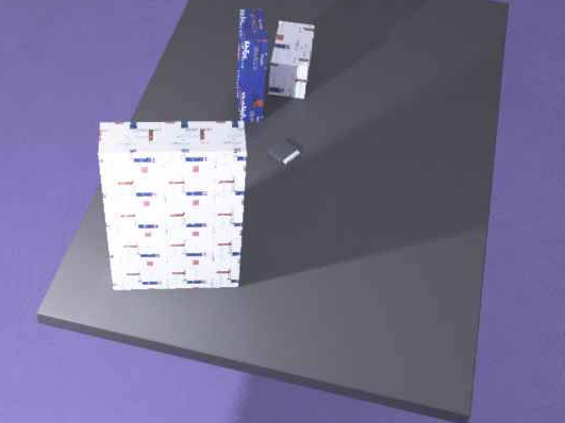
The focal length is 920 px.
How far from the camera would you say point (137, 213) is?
1.242 meters

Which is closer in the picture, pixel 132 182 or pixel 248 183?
pixel 132 182

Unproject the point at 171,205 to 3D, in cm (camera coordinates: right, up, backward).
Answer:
(-14.9, 0.8, -123.6)

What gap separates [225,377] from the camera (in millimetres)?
2180

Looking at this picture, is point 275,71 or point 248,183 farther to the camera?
point 275,71

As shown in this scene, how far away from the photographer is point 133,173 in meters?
1.182

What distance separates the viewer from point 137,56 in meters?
2.912

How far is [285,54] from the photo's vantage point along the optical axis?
5.370ft

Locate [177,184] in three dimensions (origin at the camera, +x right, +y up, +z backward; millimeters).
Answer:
(-138, 36, -1205)

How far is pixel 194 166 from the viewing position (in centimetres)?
118.2

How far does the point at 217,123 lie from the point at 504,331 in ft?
4.465

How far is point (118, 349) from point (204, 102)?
809 mm

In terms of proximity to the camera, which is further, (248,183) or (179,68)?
(179,68)

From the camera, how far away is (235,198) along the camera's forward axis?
1.236 meters

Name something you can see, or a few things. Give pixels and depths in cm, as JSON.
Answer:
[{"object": "plug", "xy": [283, 151], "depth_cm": 157.4}, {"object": "box", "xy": [173, 202], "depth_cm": 123.2}]

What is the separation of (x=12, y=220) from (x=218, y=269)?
1259 millimetres

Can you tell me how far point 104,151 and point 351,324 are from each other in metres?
0.457

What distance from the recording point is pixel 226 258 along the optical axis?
1.335 meters
